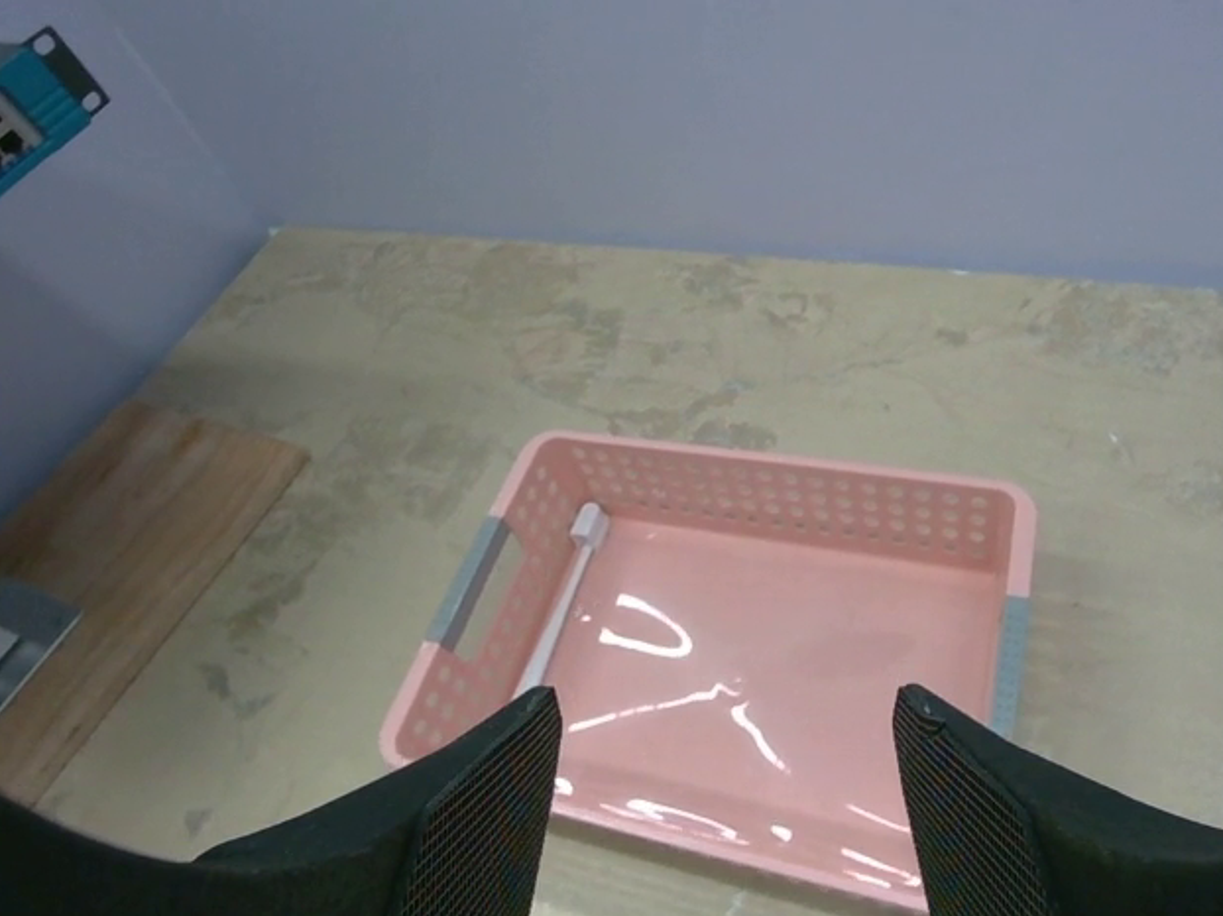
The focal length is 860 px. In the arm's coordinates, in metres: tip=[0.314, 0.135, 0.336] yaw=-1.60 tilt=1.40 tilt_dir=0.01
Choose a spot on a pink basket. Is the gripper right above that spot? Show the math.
Pink basket: pixel (797, 584)
Where the gripper would land: below the image
Offset right in the image ≈ -0.024 m
Offset up in the image ≈ 0.207 m
Image right, in the arm's axes = (cos(yaw), sin(yaw)) = (cos(-1.60), sin(-1.60)) = (-0.029, -1.000)
Image up, in the arm's axes = (-sin(yaw), cos(yaw)) = (1.000, -0.029)
Move = offset right * image right + offset up * image up = -0.024 * (-0.029, -1.000) + 0.207 * (1.000, -0.029) = (0.208, 0.018) m
Goal = tip + move = (0.314, 0.135) + (0.208, 0.018) = (0.522, 0.153) m
Length of the move = sqrt(0.208^2 + 0.018^2) = 0.209 m
Lined up (within 0.02 m)? 0.209 >= 0.02, so no
